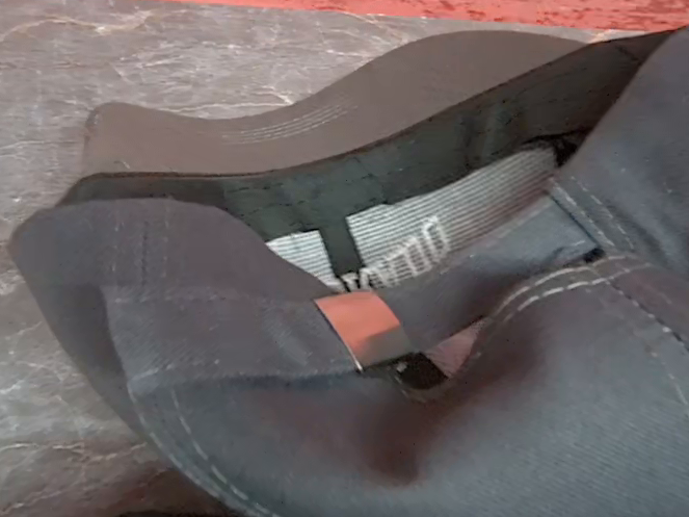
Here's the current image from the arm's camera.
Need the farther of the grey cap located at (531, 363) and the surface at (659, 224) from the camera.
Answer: surface at (659, 224)
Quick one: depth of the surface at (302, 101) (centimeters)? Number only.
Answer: 34.9
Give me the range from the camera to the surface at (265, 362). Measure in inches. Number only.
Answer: 5.0
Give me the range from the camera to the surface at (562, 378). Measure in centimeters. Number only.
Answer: 12.1
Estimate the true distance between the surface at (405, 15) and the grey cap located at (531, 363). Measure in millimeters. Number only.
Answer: 363
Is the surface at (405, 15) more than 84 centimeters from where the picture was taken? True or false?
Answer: False
